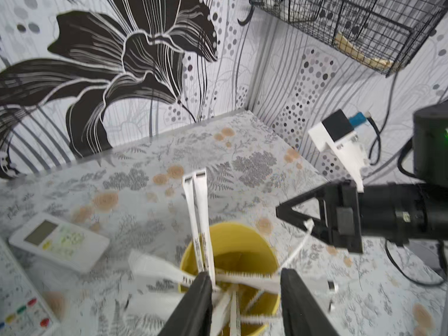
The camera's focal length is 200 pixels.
Operator: With scissors working up from the picture's bottom, which of the long white remote at x=14, y=312 or the yellow cup at x=243, y=253 do they reach first? Answer in JSON.
Robot: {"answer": "the long white remote"}
Operator: Viewed from the camera, which direction does the long white remote at x=14, y=312 move if it trades places with the yellow cup at x=243, y=253: right or left? Answer in JSON.
Robot: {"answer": "right"}
Operator: Which side of the long white remote at x=14, y=312, right or left from the camera's view, can a gripper come in from sideways with no risk of bumping the yellow cup at x=243, y=253? Answer in JSON.
Robot: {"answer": "left"}
